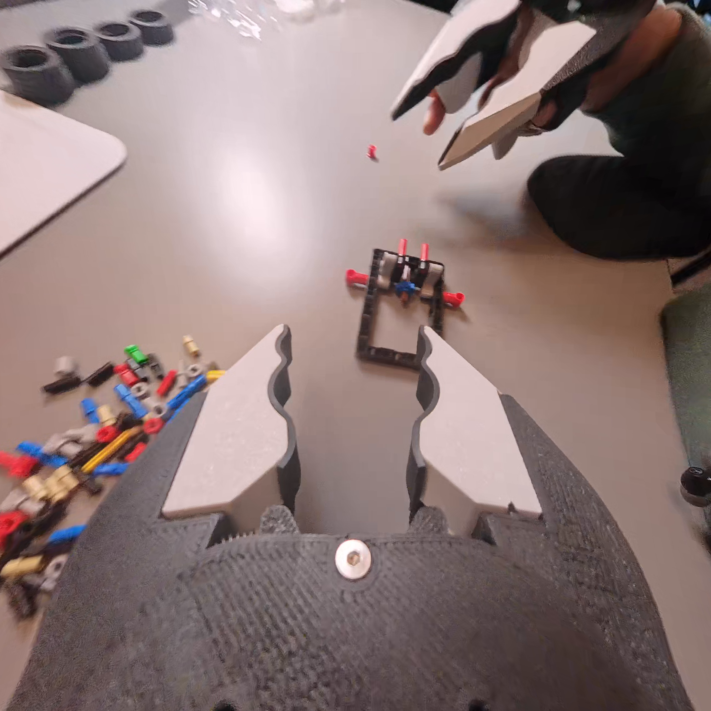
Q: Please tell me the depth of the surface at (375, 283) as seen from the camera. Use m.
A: around 0.211 metres
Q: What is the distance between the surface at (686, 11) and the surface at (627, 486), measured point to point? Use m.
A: around 0.332 metres
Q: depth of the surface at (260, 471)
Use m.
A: around 0.068 metres
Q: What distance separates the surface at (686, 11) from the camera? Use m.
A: around 0.211 metres
